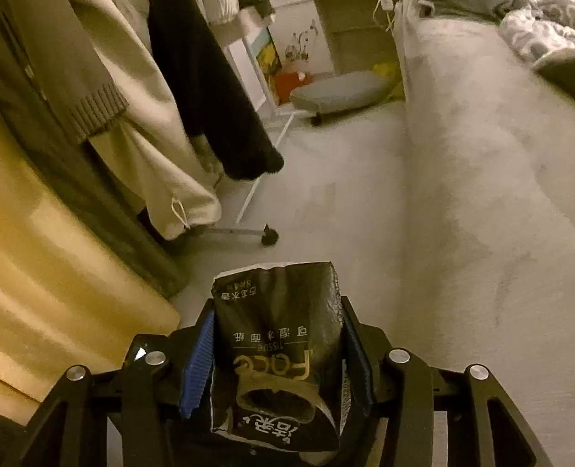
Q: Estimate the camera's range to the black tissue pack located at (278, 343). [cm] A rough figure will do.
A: approx. 10cm
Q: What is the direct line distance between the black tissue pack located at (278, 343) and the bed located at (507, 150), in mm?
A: approx. 275mm
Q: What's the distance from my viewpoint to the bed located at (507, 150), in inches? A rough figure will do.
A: approx. 8in
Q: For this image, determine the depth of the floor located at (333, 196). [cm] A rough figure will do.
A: approx. 85cm
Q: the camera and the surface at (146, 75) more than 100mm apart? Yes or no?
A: yes
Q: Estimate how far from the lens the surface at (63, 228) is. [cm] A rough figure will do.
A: approx. 41cm
